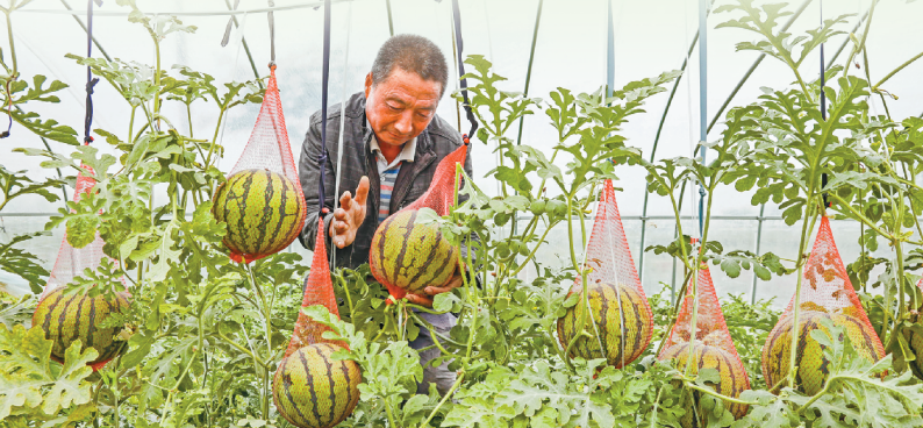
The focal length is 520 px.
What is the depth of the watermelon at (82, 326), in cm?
139.8
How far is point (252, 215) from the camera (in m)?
1.307
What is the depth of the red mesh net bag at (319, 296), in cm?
137.3
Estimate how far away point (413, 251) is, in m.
1.368
